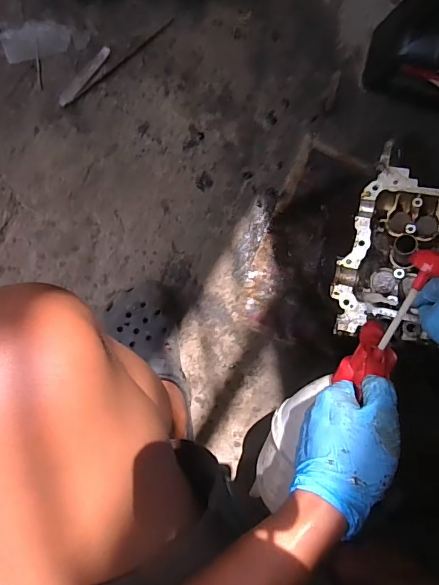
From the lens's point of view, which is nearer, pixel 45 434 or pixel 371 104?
pixel 45 434

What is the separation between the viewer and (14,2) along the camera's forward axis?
610 millimetres

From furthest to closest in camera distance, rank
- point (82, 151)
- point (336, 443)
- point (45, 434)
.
1. point (82, 151)
2. point (336, 443)
3. point (45, 434)

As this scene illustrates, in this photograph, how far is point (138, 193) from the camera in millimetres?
632

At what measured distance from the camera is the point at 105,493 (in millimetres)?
220

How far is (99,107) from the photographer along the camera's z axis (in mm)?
625

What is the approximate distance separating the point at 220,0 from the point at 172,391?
0.579 meters

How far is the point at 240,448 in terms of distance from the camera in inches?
26.31

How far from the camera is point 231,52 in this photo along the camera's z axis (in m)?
0.643

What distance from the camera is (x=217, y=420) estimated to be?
663 millimetres

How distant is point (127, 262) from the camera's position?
0.634 m

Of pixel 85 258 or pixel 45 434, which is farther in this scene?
pixel 85 258

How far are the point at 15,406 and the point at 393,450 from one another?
0.249 m

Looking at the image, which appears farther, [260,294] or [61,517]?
[260,294]

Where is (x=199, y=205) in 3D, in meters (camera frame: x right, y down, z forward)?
(-0.029, -0.133, 0.644)

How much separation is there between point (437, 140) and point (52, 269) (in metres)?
0.645

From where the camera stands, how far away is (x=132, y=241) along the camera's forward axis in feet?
2.079

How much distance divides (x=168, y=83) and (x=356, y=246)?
36.7 cm

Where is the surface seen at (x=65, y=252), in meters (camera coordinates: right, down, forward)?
(-0.223, -0.059, 0.621)

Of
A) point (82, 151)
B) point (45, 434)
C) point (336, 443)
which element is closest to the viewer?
point (45, 434)

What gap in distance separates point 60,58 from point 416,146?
1.875 ft

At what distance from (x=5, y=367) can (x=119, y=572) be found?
0.133 m

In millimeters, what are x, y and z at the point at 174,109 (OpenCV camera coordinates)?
(-67, -276, 637)
